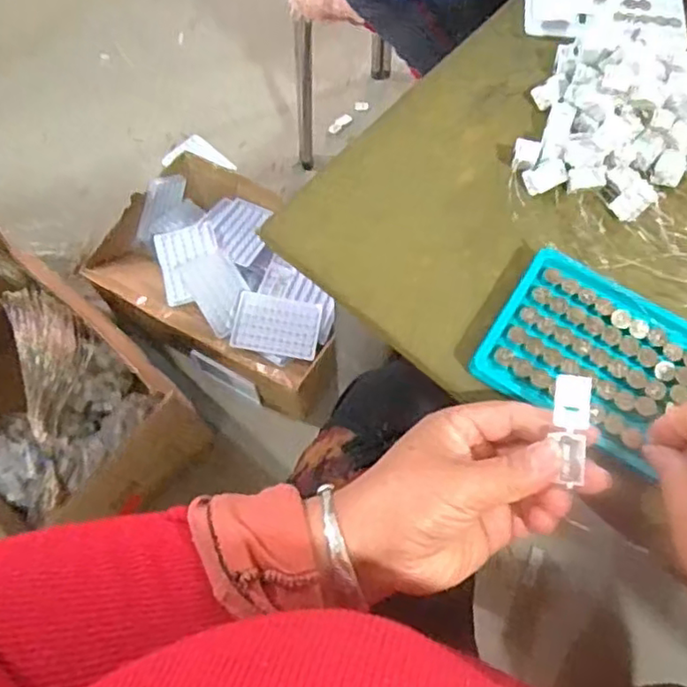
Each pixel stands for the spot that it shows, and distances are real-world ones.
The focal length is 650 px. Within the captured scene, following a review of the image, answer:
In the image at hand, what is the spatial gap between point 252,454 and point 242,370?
20.9cm

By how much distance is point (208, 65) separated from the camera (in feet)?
4.86

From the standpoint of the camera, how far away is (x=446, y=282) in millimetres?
431

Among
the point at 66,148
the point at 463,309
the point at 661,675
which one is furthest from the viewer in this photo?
the point at 66,148

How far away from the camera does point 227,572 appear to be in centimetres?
31.7

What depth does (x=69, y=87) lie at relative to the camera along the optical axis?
5.011 ft

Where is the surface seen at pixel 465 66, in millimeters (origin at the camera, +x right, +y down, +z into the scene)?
(95, -215, 488)

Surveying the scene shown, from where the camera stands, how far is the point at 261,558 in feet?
1.06

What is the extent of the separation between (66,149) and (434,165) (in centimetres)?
124.3

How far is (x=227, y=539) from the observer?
325 millimetres

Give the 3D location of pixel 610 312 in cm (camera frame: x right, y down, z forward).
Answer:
(16.1, -1.9, 38.4)

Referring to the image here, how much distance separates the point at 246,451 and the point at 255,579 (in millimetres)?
874

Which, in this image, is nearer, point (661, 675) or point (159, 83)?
point (661, 675)

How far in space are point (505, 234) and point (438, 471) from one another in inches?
7.32

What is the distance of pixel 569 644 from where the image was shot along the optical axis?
3.286 ft

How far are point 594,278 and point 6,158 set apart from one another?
1412 millimetres

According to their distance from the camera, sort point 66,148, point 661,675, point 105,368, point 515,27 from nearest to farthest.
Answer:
point 515,27 < point 661,675 < point 105,368 < point 66,148

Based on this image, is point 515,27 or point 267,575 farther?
point 515,27

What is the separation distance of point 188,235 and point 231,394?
281 millimetres

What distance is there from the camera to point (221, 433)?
1.19 m

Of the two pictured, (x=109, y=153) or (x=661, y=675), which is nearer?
(x=661, y=675)

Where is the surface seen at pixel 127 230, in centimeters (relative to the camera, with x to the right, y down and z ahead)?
(-38.3, -20.3, 116.0)

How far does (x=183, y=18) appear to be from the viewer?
60.93 inches
